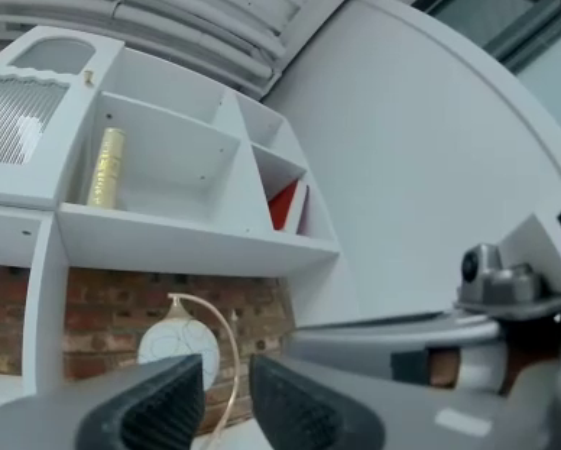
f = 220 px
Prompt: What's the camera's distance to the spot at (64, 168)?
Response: 21.6 centimetres

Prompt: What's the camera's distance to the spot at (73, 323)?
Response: 32.1 centimetres

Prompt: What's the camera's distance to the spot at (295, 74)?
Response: 143.1 centimetres

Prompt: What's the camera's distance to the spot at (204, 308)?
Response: 58.7 centimetres

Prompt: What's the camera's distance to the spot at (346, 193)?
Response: 103.9 centimetres

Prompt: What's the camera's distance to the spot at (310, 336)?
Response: 10.3 centimetres

